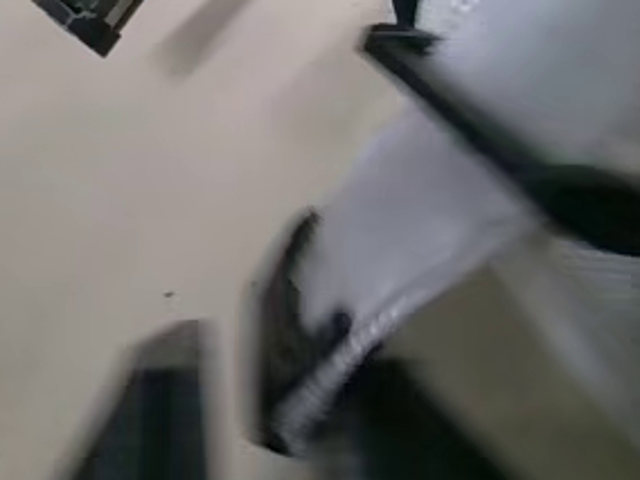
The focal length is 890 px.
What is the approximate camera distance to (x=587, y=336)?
8.7 cm

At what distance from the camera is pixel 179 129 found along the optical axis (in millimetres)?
163

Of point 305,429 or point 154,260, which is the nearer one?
point 305,429

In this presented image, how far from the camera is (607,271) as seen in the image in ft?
0.258

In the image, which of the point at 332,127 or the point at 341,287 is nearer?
the point at 341,287

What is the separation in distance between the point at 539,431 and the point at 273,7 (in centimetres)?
10.1

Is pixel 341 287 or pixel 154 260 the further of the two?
pixel 154 260

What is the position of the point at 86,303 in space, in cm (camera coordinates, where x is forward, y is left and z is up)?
(15.3, 4.1, -1.1)

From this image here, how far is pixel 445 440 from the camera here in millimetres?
76

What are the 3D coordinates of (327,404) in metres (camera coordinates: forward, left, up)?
(0.081, -0.001, -0.015)

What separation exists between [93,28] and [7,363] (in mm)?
63

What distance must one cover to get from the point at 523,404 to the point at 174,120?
0.094 meters

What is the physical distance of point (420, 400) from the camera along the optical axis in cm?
8.0

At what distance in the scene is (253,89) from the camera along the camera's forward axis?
0.523 feet

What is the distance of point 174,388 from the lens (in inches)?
3.25

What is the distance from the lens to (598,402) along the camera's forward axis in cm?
9.3
